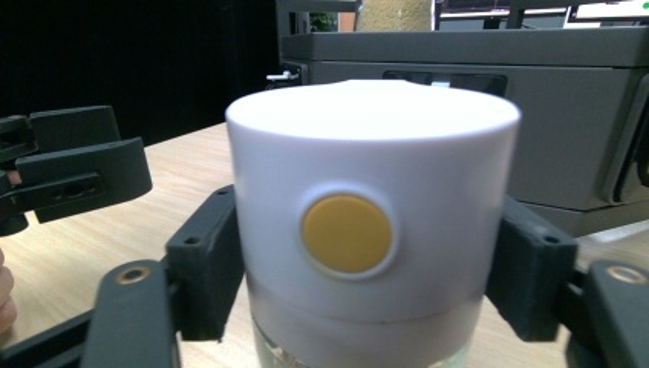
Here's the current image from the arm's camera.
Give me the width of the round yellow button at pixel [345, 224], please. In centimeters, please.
1.5 centimeters.
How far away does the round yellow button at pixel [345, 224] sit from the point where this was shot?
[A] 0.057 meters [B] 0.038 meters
[A] 0.057 meters
